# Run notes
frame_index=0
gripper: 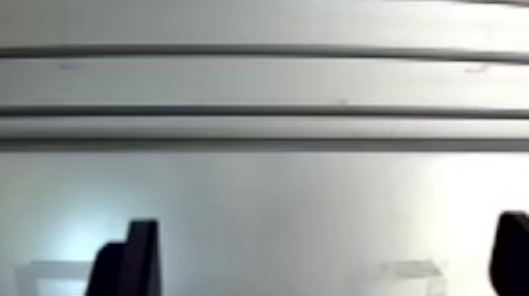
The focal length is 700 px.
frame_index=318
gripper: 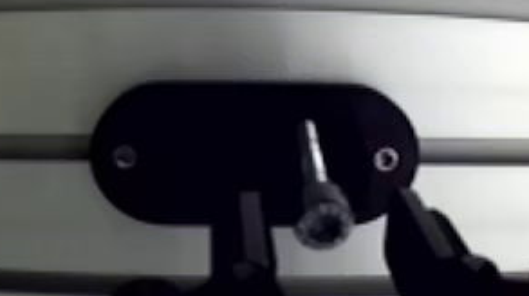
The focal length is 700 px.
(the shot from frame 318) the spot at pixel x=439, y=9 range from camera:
22.2 cm.
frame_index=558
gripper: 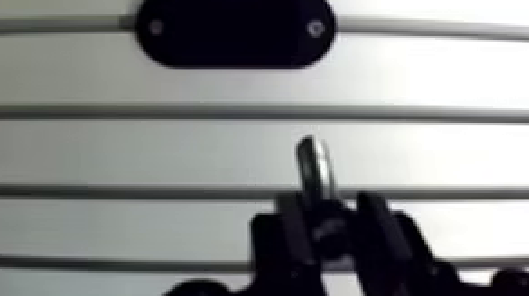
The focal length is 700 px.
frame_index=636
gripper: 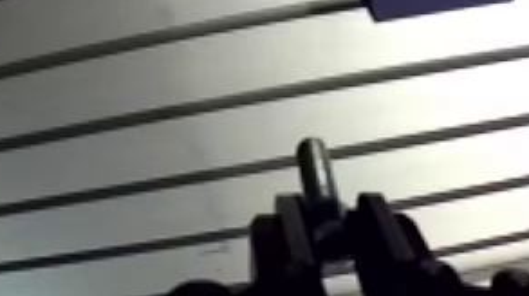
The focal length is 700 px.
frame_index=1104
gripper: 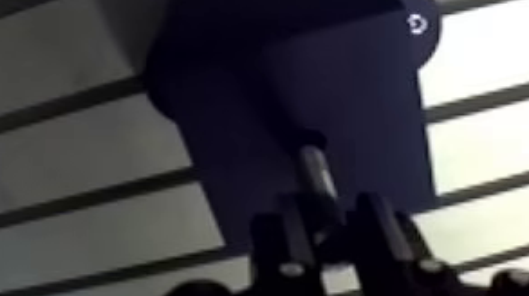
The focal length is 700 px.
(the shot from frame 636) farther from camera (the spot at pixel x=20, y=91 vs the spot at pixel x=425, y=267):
The spot at pixel x=20, y=91.
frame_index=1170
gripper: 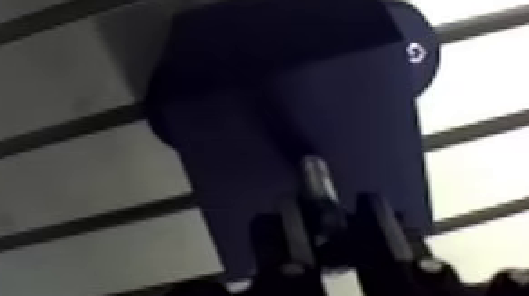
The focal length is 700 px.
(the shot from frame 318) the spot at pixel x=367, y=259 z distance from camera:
23.8 cm.
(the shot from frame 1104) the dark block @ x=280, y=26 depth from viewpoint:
20.2 cm.
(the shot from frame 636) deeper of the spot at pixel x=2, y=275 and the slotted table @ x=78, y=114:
The spot at pixel x=2, y=275.
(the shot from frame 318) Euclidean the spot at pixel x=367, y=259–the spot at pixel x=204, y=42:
9.3 cm.
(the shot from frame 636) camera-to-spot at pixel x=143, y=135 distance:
43.5 cm.
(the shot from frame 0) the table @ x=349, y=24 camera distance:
53.3 cm.
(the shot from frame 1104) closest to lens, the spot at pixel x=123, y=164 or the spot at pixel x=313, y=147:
The spot at pixel x=313, y=147.
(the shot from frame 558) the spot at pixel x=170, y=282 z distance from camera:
42.0 cm.
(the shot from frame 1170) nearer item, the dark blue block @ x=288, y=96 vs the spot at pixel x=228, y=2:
The dark blue block @ x=288, y=96.
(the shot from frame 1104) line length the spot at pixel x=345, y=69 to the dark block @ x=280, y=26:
2.3 cm.
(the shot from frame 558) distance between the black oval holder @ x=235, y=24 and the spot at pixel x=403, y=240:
21.9 cm.
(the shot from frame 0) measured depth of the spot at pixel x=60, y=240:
57.0 cm.
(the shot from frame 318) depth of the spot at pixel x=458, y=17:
21.9 cm.
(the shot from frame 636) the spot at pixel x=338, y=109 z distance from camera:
43.2 cm.
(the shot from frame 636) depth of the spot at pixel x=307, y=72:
41.8 cm.
